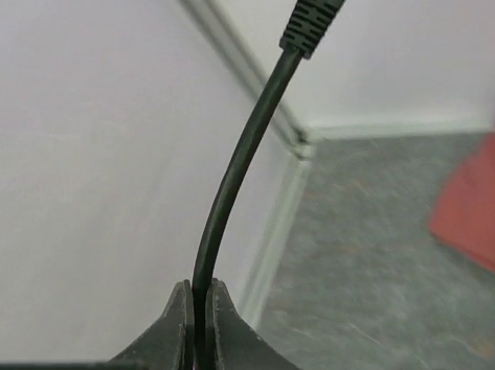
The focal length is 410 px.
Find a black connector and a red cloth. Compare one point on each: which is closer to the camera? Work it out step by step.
Black connector: pixel (319, 3), depth ≈ 11.7 cm
Red cloth: pixel (485, 215), depth ≈ 41.1 cm
Comparison: 11.7 < 41.1
Answer: black connector
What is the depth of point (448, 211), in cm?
45.1
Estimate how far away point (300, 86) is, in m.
0.592
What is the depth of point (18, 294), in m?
0.395
